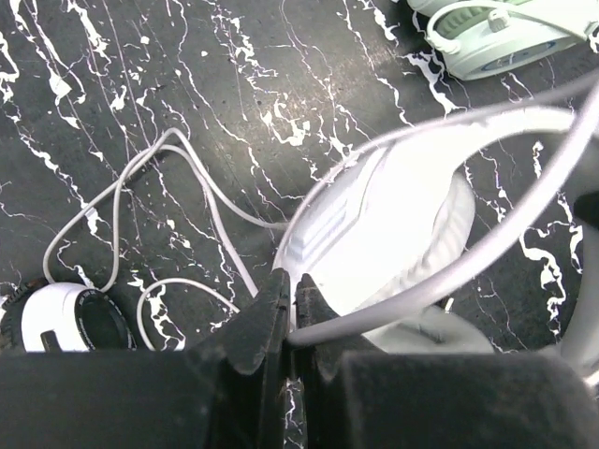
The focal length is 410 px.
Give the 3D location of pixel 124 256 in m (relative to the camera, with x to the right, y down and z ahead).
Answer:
(-0.155, 0.029, 0.357)

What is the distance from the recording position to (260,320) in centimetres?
9.3

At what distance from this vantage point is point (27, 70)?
328mm

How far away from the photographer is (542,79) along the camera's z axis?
0.365 meters

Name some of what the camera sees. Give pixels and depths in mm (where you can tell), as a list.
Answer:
- grey cable (508, 220)
- mint-green headphones (508, 38): 269 mm
- pale cable (117, 207)

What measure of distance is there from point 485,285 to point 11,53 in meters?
0.463

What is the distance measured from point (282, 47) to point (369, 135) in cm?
10.5

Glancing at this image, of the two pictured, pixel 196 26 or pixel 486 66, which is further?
pixel 196 26

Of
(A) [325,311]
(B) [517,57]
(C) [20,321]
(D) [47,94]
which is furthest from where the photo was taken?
(D) [47,94]

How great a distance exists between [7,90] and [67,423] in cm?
39.3

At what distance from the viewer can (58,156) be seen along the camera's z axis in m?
0.340

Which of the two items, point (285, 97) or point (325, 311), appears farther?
point (285, 97)

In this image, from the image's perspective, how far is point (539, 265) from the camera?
1.287 feet

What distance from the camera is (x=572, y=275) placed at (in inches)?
15.63

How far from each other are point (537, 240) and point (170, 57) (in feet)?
1.228

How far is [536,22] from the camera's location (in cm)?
26.0

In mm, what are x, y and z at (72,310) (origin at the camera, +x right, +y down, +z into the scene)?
(-163, 62, 288)

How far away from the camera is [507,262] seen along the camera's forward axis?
0.388 m
